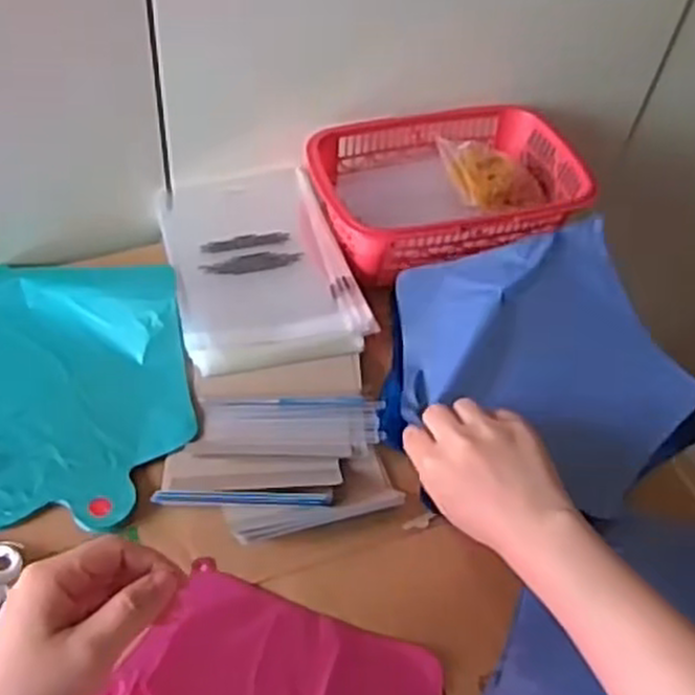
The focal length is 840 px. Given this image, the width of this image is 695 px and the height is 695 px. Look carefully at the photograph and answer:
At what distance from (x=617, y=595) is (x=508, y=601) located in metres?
0.093

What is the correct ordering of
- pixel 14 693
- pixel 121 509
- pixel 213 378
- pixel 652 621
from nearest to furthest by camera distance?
pixel 14 693 < pixel 652 621 < pixel 121 509 < pixel 213 378

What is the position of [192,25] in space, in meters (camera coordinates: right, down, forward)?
(-0.126, -0.254, 0.682)

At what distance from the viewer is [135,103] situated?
2.203ft

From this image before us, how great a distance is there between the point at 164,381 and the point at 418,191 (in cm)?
34.0

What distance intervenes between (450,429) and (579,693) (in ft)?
0.595

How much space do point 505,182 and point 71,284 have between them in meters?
0.369

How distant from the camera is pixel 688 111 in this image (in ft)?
4.371

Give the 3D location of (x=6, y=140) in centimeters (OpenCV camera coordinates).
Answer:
(-27.2, -16.3, 66.0)

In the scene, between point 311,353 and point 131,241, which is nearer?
point 311,353

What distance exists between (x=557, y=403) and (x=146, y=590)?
419mm

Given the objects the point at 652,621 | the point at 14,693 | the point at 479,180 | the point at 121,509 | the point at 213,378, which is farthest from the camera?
the point at 479,180

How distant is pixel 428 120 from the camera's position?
0.775 meters

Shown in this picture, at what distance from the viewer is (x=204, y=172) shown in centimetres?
74.2

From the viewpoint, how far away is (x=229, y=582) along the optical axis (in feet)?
1.743

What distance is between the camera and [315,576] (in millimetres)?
542

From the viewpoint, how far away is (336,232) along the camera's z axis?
712mm

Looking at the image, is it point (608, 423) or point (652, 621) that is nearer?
point (652, 621)

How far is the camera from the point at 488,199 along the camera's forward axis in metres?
0.722

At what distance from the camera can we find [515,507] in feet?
1.664

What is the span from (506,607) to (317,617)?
12.3cm

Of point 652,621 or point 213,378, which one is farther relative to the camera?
point 213,378

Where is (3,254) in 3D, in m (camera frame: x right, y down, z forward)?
(-0.298, -0.079, 0.708)
